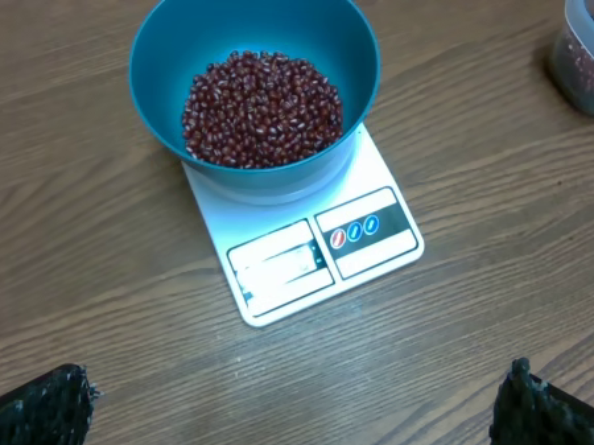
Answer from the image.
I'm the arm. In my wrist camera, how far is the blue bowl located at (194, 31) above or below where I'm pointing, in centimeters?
7.1 centimeters up

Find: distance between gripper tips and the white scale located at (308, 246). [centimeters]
23.6 centimeters

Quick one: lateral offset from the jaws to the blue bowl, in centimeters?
8.0 centimeters to the left

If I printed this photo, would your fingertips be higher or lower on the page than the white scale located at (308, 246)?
lower

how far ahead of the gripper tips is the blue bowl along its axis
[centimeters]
29.1 centimeters

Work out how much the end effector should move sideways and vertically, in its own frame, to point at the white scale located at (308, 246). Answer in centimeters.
0.7 centimeters to the right / 7.8 centimeters down

